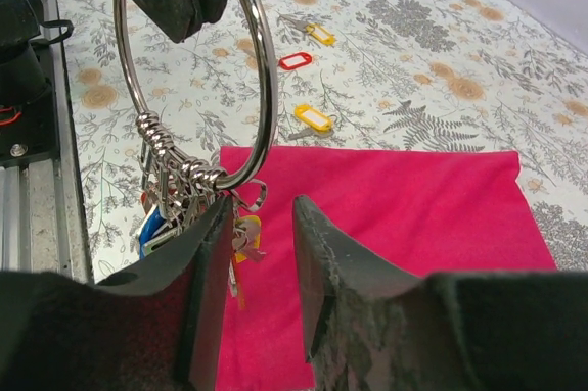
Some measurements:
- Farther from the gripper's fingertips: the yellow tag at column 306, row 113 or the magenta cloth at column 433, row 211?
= yellow tag
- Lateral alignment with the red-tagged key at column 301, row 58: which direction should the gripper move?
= right
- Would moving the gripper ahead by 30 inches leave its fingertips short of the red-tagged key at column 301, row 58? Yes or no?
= No.
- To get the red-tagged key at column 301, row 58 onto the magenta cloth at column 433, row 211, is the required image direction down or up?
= down
